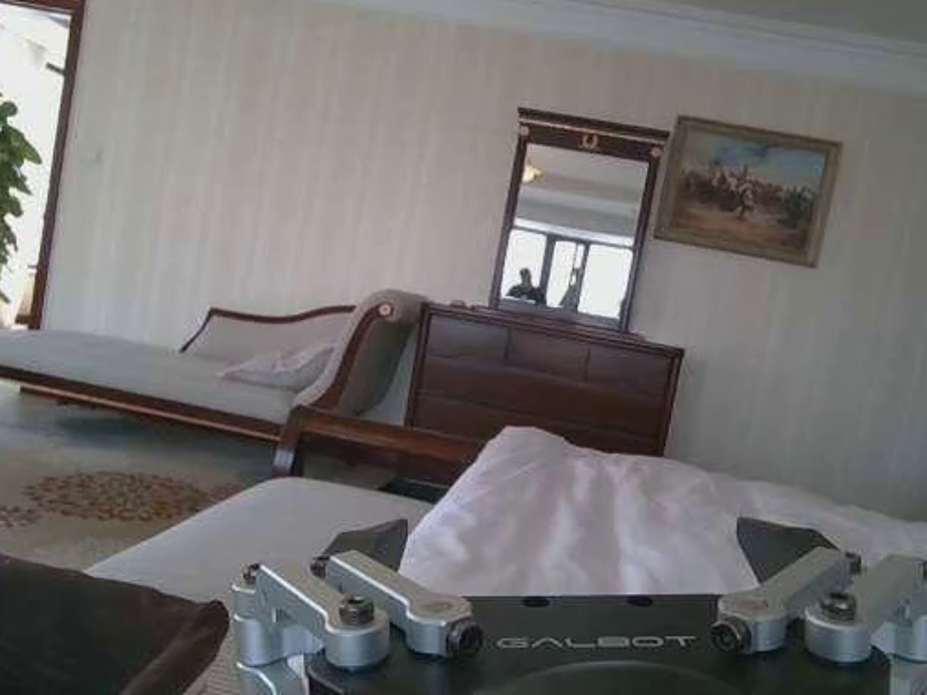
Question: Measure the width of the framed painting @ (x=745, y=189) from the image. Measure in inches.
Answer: 31 inches.

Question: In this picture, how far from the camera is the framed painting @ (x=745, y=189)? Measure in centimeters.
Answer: 345 centimeters.

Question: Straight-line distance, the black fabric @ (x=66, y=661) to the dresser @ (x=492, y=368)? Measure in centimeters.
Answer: 263 centimeters.

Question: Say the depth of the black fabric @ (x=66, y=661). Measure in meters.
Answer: 0.49 meters.

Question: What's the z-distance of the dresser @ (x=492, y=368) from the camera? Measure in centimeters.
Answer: 311 centimeters.

